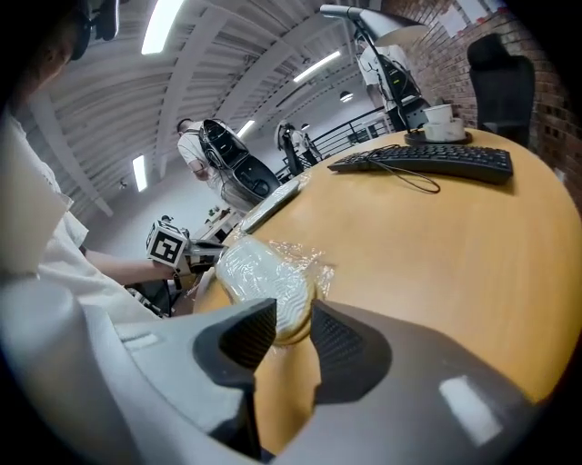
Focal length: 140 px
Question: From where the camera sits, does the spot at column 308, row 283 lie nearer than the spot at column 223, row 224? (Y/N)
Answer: Y

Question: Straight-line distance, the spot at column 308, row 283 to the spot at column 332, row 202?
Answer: around 19.6 centimeters

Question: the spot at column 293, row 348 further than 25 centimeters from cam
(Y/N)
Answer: N

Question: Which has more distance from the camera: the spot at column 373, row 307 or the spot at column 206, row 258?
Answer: the spot at column 206, row 258

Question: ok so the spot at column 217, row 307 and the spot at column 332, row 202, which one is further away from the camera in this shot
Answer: the spot at column 332, row 202

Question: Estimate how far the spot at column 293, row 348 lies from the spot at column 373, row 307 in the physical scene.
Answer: around 7.7 centimeters

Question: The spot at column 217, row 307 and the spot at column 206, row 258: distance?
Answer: around 12.4 centimeters

